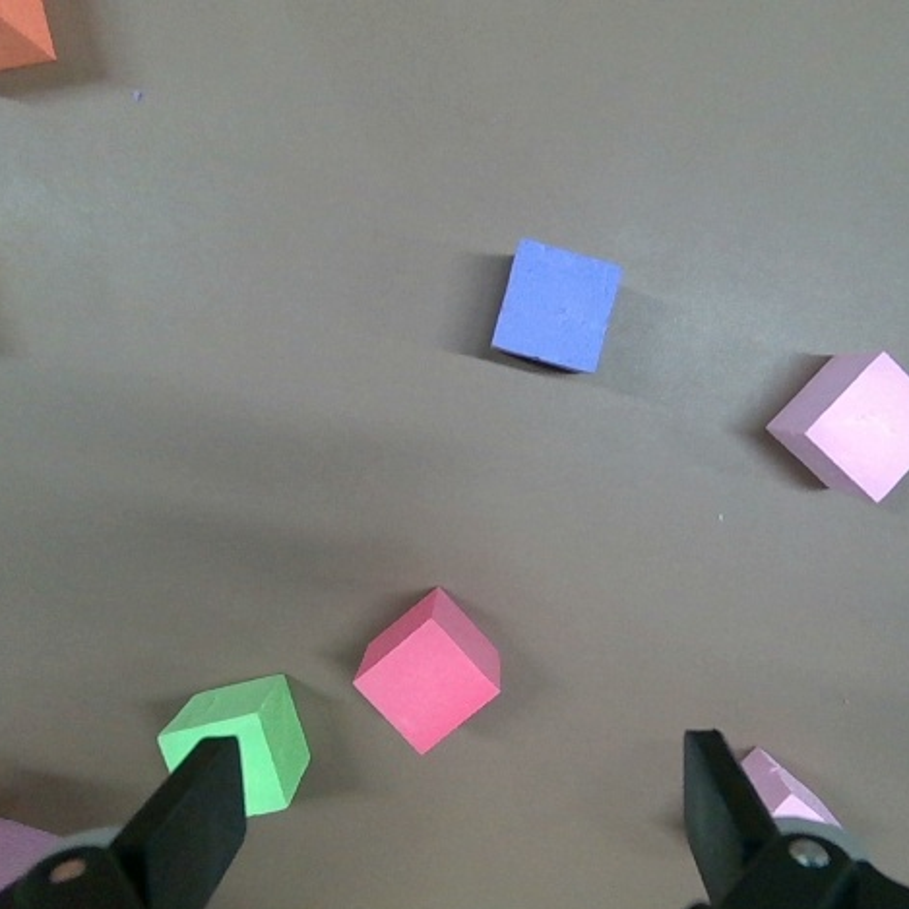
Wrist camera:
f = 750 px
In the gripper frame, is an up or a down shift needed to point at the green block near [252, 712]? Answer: down
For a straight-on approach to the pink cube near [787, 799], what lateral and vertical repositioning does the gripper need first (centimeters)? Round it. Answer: 17 centimetres to the right, then 17 centimetres down
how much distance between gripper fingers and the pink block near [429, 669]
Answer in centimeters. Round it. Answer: approximately 27 centimetres
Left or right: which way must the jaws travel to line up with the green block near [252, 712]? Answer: left
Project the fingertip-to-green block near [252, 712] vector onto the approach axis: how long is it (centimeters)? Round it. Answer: approximately 25 centimetres
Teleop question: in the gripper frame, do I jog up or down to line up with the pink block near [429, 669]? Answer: down
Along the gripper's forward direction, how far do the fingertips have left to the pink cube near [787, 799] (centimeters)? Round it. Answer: approximately 26 centimetres
